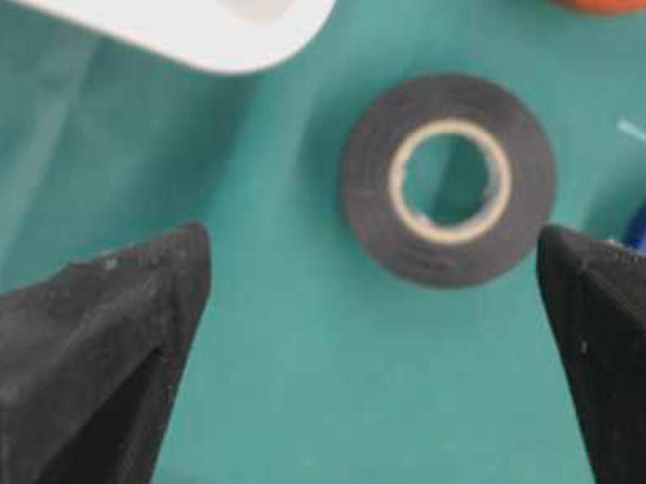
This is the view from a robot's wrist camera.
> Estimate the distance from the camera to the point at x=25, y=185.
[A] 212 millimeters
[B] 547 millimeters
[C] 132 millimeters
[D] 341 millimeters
D
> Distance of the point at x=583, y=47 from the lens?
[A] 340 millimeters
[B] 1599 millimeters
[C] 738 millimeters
A
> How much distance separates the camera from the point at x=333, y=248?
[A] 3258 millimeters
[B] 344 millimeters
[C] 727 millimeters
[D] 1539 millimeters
B
